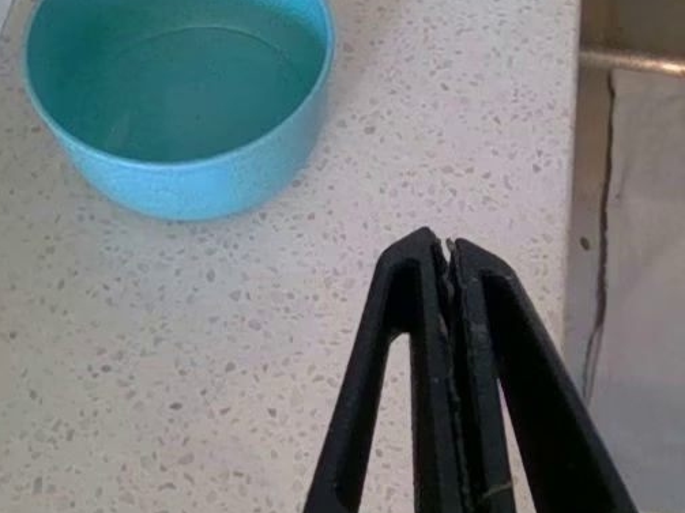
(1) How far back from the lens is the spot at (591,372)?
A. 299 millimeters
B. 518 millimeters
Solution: B
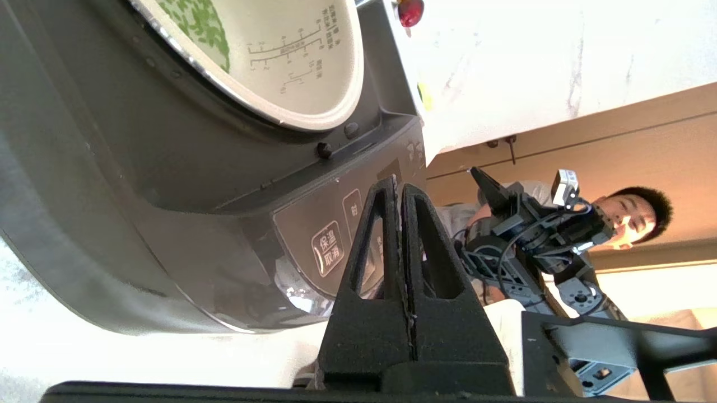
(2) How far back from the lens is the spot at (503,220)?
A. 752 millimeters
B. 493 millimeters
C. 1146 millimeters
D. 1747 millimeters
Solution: B
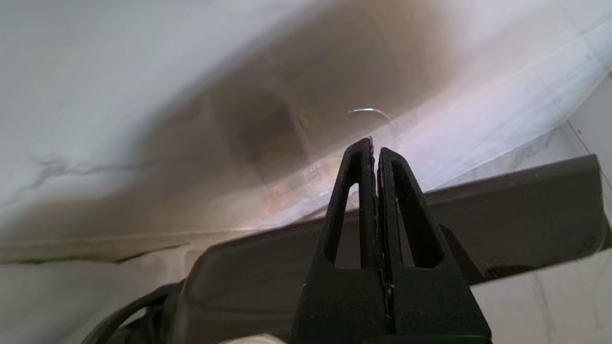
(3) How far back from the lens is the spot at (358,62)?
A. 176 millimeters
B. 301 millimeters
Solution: B
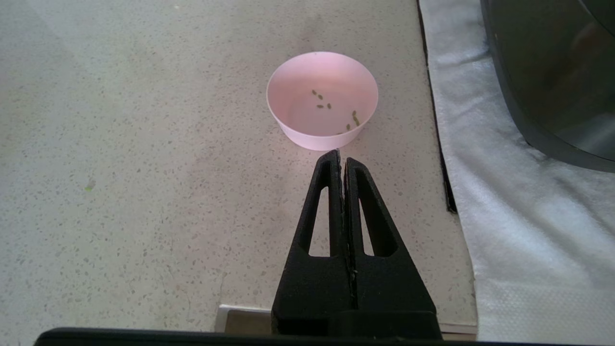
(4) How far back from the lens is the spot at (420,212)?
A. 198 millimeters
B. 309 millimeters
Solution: B
